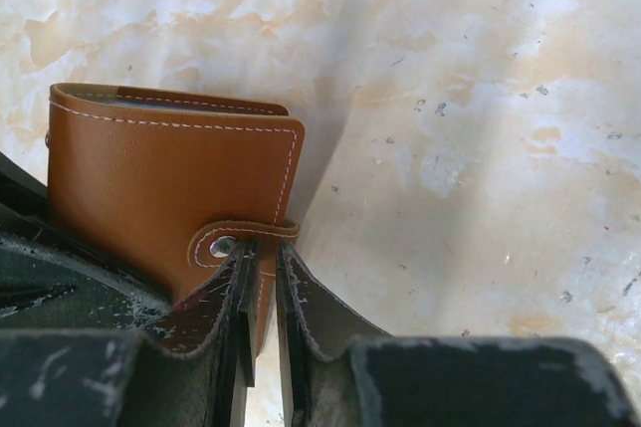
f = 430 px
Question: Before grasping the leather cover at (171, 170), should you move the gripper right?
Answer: nope

